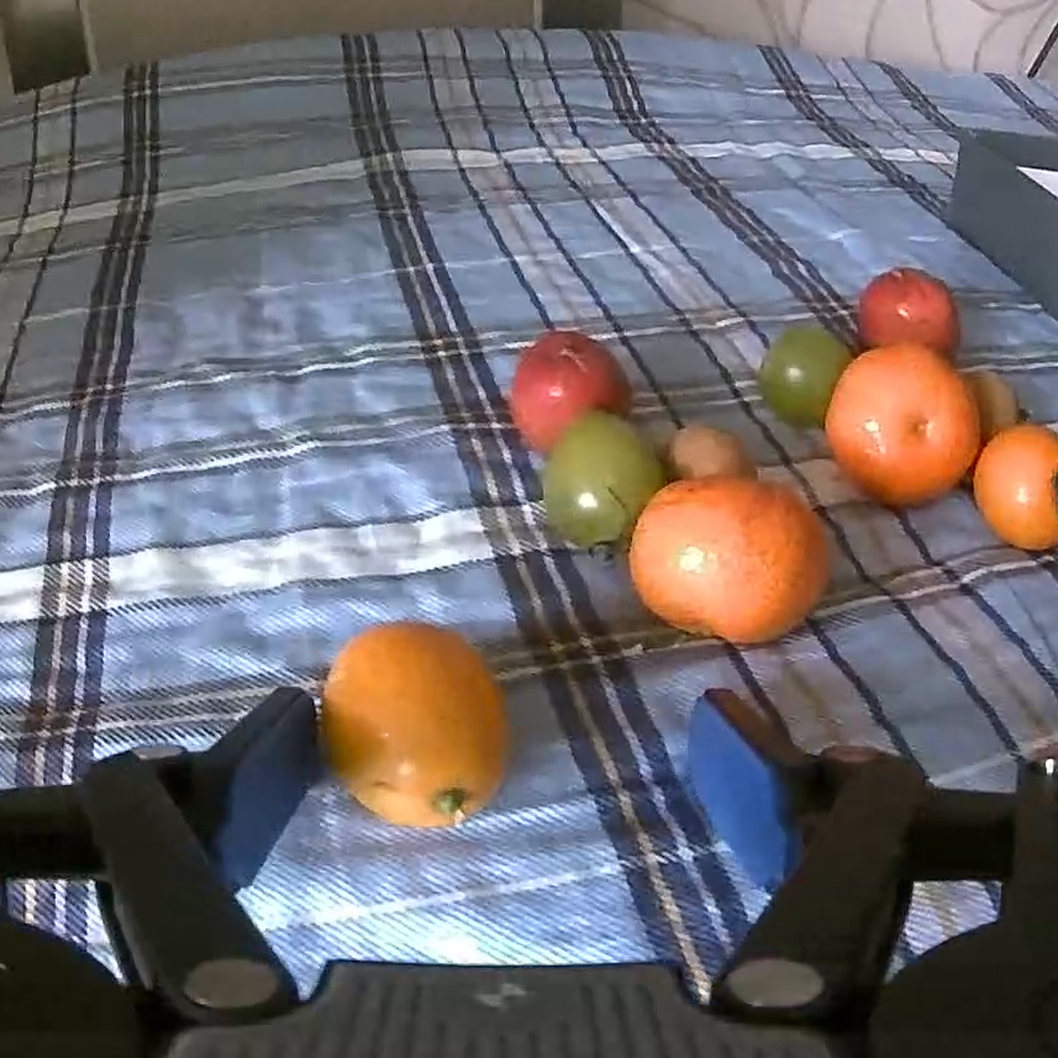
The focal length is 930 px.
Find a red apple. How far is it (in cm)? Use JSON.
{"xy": [566, 373], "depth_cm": 21.8}
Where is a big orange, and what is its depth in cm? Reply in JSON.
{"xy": [901, 424], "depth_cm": 20.3}
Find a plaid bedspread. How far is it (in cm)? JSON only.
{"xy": [91, 400], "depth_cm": 25.0}
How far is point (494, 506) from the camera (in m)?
0.218
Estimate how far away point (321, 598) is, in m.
0.196
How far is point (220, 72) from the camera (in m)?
0.390
